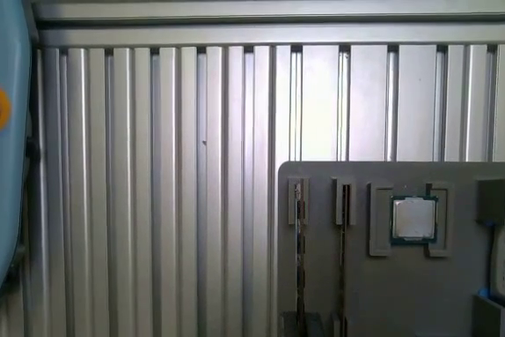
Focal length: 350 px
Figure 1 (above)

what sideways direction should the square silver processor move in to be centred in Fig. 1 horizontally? Left
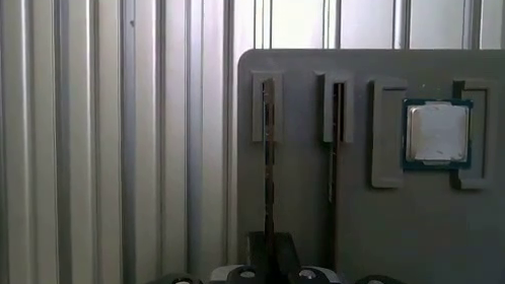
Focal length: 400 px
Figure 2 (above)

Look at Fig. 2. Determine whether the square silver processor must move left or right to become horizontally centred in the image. Left
